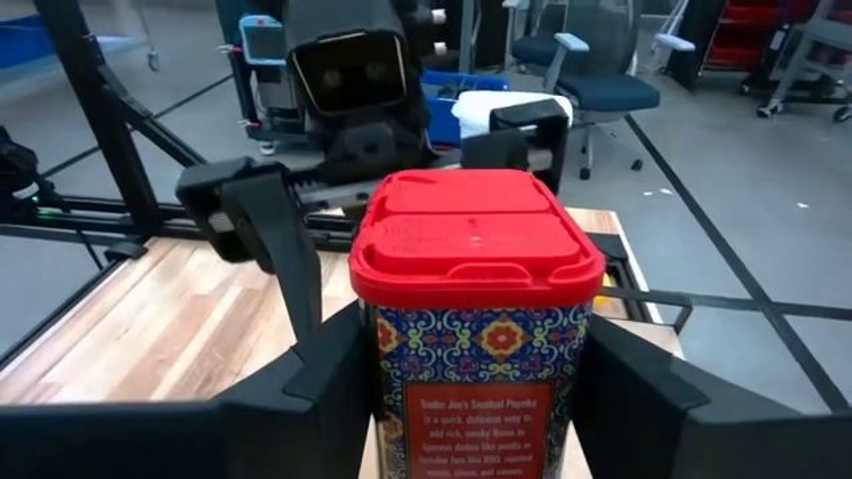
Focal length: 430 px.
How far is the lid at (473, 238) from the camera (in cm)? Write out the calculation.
Real size ≈ 4.4 cm
Endpoints: (356, 238), (587, 238)
Size in pixels = 587 − 356 = 231 px
Distance = focal length × real size / size in pixels = 430 × 4.4 / 231 = 8.2 cm
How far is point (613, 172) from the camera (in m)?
2.59
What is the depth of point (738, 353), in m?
1.48
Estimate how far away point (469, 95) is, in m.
1.71
